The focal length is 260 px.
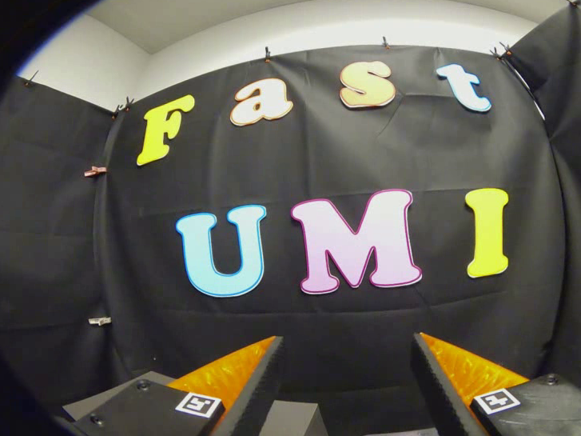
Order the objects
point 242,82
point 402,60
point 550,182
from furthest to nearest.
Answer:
point 242,82 > point 402,60 > point 550,182

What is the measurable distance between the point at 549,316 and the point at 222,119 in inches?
59.23

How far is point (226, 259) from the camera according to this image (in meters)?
0.847

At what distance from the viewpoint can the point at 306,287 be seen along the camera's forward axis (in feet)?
2.528

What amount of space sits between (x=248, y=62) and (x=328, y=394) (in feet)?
5.095

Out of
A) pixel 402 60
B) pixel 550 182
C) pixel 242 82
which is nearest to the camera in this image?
pixel 550 182

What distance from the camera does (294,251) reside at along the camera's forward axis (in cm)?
79.8

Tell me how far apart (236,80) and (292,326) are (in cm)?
110.9

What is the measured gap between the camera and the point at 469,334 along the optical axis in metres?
0.606

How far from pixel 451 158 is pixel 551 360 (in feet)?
3.252

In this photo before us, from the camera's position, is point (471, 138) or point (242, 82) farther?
point (242, 82)

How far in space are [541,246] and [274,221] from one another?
92.5cm

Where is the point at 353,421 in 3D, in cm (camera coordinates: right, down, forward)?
(17.3, 83.7, 64.8)

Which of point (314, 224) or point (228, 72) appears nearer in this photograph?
point (314, 224)

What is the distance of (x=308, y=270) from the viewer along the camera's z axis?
777 millimetres

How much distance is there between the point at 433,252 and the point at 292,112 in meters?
0.718

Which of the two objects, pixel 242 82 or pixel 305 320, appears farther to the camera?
pixel 242 82

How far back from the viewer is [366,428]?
62.8 cm

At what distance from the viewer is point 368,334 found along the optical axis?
2.285ft

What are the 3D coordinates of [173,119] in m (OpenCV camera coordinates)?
(-0.537, -0.491, 0.994)

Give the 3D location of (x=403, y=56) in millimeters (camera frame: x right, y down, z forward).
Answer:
(403, -781, 806)

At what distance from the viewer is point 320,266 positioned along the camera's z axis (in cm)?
76.9

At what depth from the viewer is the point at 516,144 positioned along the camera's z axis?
64.7cm
